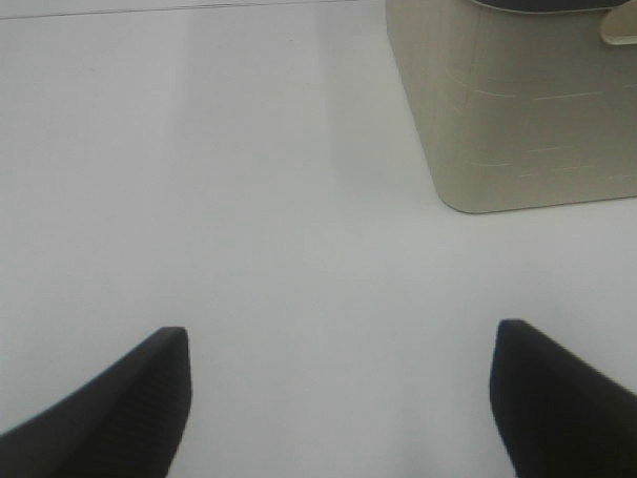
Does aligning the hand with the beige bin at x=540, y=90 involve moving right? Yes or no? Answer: yes
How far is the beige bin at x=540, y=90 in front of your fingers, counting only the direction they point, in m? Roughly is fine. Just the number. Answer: 0.24
